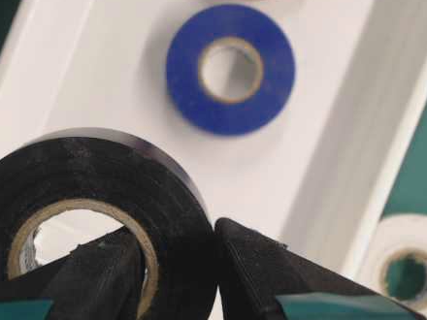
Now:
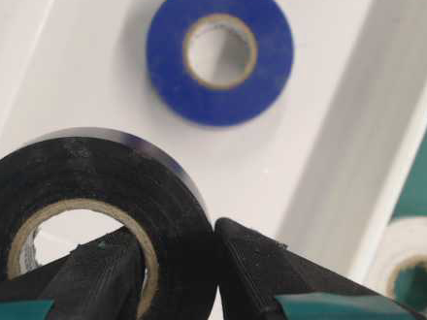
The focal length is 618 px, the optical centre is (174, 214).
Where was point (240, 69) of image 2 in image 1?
[248, 85]
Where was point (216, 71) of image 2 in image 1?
[227, 87]
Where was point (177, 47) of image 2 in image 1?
[192, 66]
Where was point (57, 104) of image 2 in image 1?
[87, 117]
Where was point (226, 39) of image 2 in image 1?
[236, 59]
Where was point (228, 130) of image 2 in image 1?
[238, 139]
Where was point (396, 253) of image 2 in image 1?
[387, 246]
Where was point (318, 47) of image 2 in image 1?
[317, 64]
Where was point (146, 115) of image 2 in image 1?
[165, 126]
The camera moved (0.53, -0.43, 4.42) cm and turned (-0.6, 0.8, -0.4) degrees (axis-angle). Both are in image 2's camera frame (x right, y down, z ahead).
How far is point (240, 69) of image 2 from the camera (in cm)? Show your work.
Match in image 1: (248, 85)
Lens distortion: small
Without the rotation = (248, 85) rotated by (0.6, -0.8, 0.4) degrees = (240, 79)
Shift in y = 79 - 69 = 10 px
Pixels from centre = 79 - 214 = -135 px
Depth = (focal length * move down - pixels from centre * move ahead) / shift = (618 * (-0.43) - (-135) * 4.42) / 10 = (-265.74 - (-596.7)) / 10 = 330.96 / 10 = 33.1 cm
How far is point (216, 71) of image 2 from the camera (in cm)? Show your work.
Match in image 1: (227, 87)
Lens distortion: small
Without the rotation = (227, 87) rotated by (0.6, -0.8, 0.4) degrees = (219, 81)
Shift in y = 81 - 71 = 10 px
Pixels from centre = 81 - 214 = -133 px
Depth = (focal length * move down - pixels from centre * move ahead) / shift = (618 * (-0.43) - (-133) * 4.42) / 10 = (-265.74 - (-587.86)) / 10 = 322.12 / 10 = 32.2 cm
